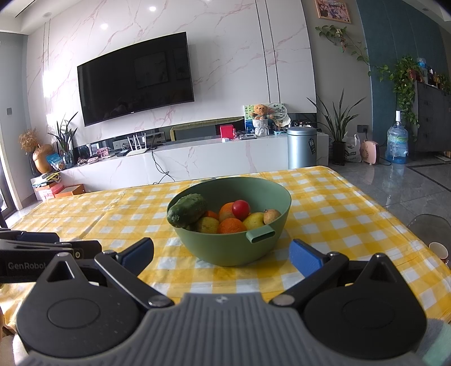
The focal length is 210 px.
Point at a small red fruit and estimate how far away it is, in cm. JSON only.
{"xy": [240, 207], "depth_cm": 31.4}
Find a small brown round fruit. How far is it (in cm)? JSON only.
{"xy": [270, 215], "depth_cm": 28.2}
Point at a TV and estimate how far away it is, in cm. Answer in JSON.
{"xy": [144, 75], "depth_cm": 168.2}
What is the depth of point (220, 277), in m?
0.285
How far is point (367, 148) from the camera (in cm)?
177.4
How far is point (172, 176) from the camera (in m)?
1.905
